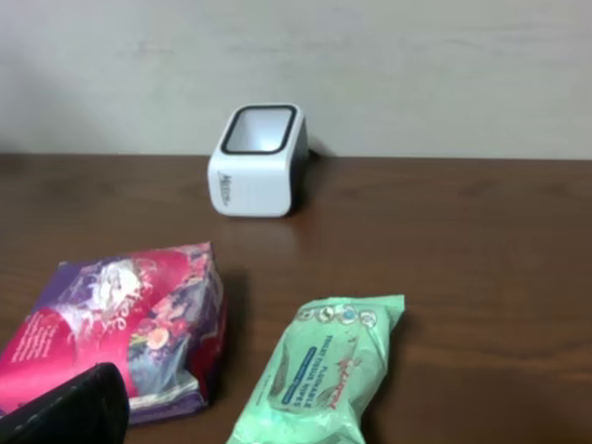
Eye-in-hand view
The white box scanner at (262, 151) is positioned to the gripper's left.
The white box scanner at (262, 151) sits 483 mm from the camera.
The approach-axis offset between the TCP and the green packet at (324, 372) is 147 mm.
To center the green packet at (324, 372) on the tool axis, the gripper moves 20 mm left and 124 mm down.
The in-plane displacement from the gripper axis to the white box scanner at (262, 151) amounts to 99 mm left and 63 mm down.
